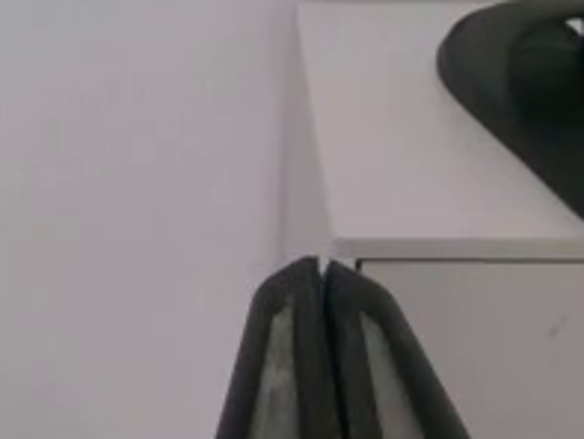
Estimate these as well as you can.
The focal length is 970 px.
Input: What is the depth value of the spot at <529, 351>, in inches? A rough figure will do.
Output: 14 inches.
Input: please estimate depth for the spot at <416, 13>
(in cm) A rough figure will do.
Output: 52 centimeters.
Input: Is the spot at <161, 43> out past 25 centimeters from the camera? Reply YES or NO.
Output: YES.
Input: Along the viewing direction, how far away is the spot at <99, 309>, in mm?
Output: 624 millimeters.
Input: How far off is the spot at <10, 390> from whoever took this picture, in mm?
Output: 653 millimeters.
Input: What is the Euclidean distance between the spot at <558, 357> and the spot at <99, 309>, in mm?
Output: 354 millimeters.
